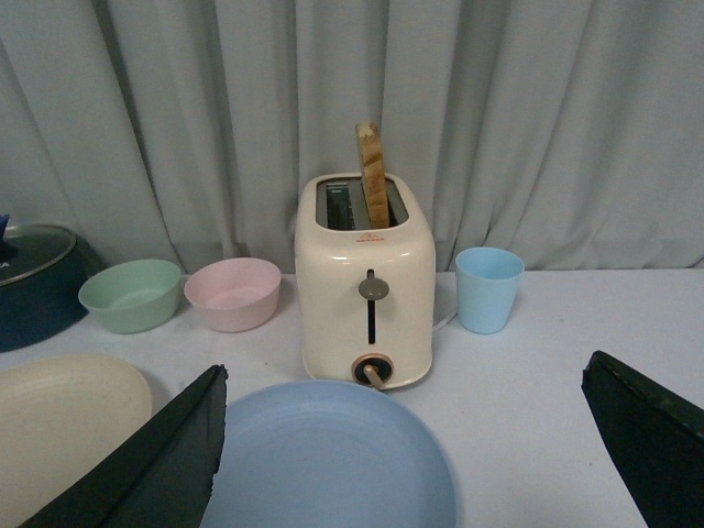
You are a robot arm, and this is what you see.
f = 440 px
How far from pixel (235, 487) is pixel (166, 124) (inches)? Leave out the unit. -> 15.8
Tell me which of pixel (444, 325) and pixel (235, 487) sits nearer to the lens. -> pixel (235, 487)
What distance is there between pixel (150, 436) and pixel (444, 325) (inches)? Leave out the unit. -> 19.1
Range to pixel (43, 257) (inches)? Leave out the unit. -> 20.2
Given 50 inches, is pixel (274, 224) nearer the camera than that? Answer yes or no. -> yes
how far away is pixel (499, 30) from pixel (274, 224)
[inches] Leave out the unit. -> 13.5
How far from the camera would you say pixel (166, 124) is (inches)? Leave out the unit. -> 20.1
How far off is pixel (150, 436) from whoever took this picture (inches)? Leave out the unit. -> 3.0
